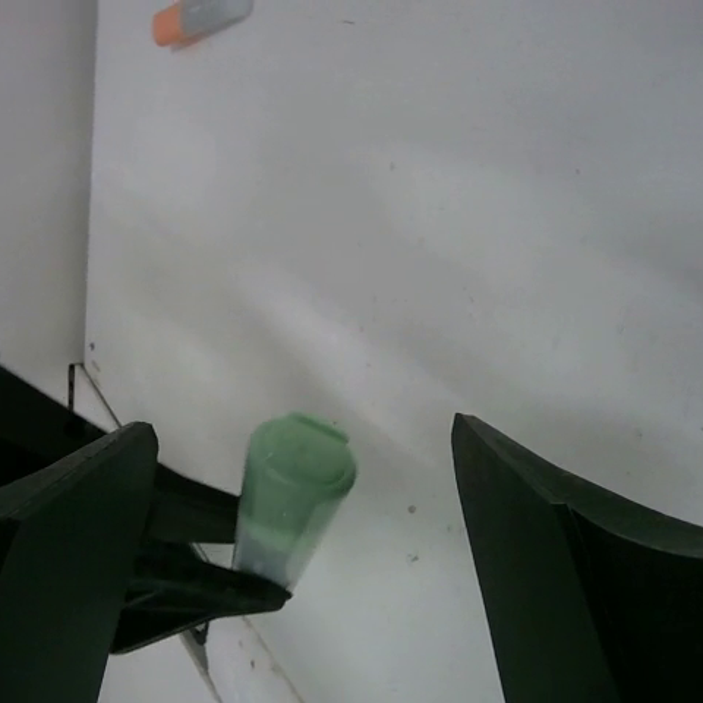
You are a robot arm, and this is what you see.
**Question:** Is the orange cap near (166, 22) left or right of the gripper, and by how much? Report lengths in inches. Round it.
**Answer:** 4 to the left

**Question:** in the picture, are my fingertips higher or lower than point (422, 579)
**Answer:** Higher

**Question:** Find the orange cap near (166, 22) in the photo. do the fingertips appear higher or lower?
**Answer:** Lower

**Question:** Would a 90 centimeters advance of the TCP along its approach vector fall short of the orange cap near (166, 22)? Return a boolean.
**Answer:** False

